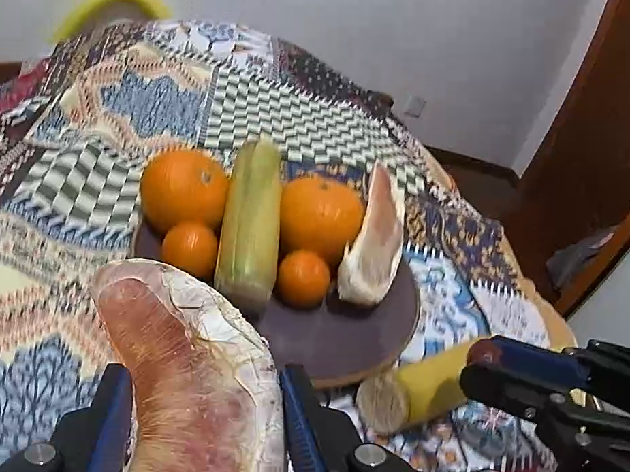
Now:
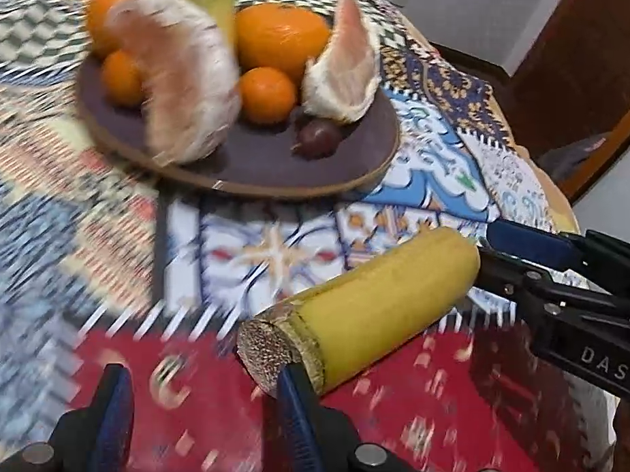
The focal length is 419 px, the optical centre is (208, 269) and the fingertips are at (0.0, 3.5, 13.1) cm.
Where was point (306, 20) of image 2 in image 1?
[342, 199]
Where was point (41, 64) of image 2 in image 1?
[96, 223]
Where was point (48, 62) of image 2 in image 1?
[102, 221]
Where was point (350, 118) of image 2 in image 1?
[377, 298]
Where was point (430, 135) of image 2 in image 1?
[445, 299]
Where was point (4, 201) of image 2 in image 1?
[75, 375]
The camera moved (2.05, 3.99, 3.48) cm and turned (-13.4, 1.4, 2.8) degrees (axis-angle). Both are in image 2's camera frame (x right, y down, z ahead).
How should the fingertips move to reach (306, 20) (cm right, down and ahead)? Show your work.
Match in image 1: (342, 199)
Lens distortion: too large to triangulate
Estimated depth ~ 21.6 cm
Right of the camera ~ 5.9 cm
Down from the camera ~ -15.0 cm
From the fingertips = (right, down, depth) - fingertips = (5.9, -15.0, 21.6) - (0.0, 3.5, 13.1) = (5.9, -18.5, 8.5) cm
Is that point where the fingertips would close? no
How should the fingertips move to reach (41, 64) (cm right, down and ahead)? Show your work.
Match in image 1: (96, 223)
Lens distortion: too large to triangulate
Estimated depth ~ 23.6 cm
Right of the camera ~ -11.0 cm
Down from the camera ~ -13.5 cm
From the fingertips = (right, down, depth) - fingertips = (-11.0, -13.5, 23.6) - (0.0, 3.5, 13.1) = (-11.0, -17.0, 10.5) cm
Is that point where the fingertips would close? no
